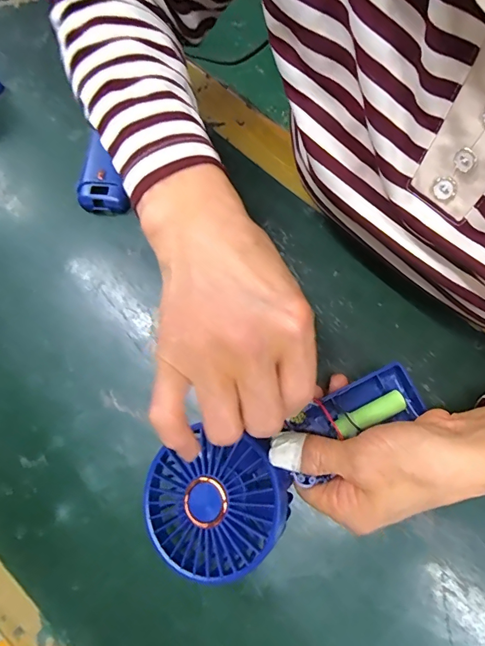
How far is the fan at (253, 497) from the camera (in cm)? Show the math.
Edge pixels: (173, 570), (397, 362)
Real size ≈ 18.6 cm
Size in the image = √((397 - 173)² + (570 - 362)²) = 306 px
Focal length ≈ 420 px
Depth = focal length · real size / size in the image = 420 · 18.6 / 306 = 25.5 cm
